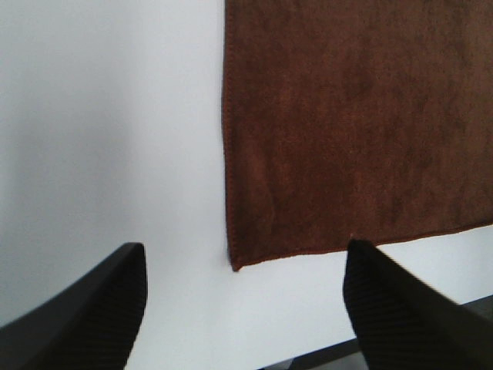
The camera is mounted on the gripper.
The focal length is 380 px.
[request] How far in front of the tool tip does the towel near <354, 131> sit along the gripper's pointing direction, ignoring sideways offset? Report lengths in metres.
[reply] 0.137 m
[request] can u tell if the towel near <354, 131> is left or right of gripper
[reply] Right
